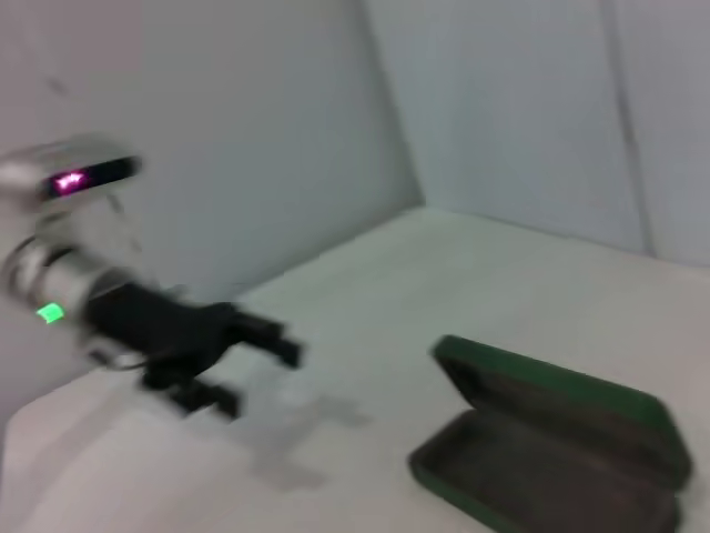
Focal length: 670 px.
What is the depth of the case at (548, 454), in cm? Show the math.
True size ≈ 15.2 cm
Endpoints: (447, 426), (677, 491)
Apparent size = sqrt((677 - 447)^2 + (491 - 426)^2) = 239 px
Distance from the camera = focal length * true size / apparent size = 670 * 15.2 / 239 = 42.6 cm
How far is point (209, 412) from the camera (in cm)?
63.1
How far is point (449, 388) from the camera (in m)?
0.54
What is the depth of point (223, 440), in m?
0.58
